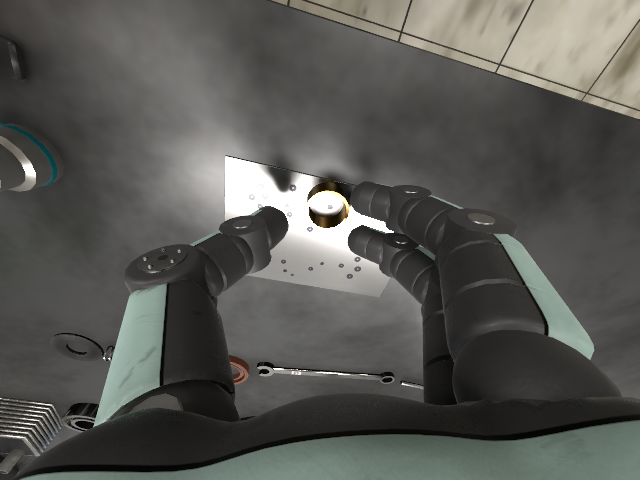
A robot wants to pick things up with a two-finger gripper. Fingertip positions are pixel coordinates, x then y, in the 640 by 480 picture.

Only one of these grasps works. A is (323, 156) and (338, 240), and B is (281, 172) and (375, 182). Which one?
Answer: A

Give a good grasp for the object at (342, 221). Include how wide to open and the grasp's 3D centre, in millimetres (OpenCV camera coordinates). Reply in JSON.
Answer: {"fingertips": [[293, 206], [360, 199]], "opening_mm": 53, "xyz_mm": [5, -29, 182]}

